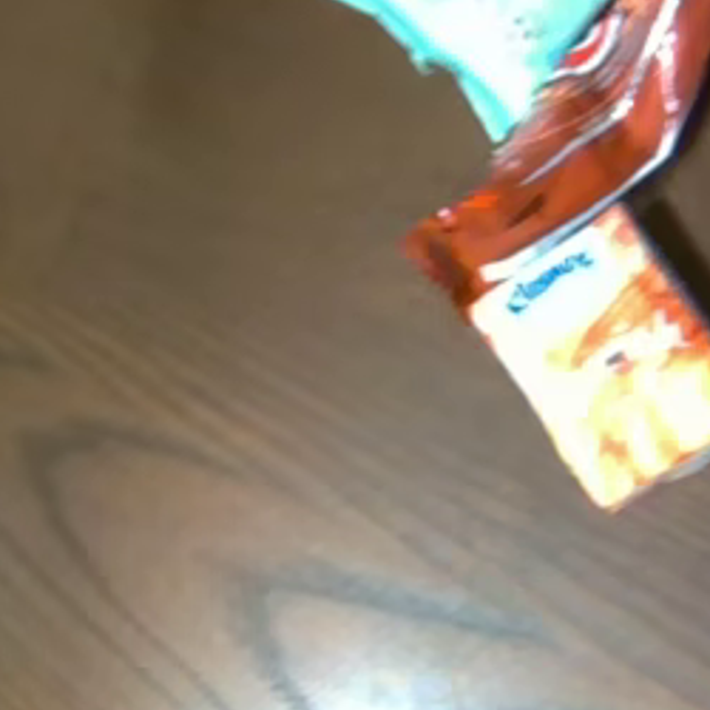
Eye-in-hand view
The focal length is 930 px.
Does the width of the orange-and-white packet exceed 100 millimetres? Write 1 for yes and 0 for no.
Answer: 0
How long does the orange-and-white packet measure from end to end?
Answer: 78 millimetres.
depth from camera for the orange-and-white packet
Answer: 251 millimetres.
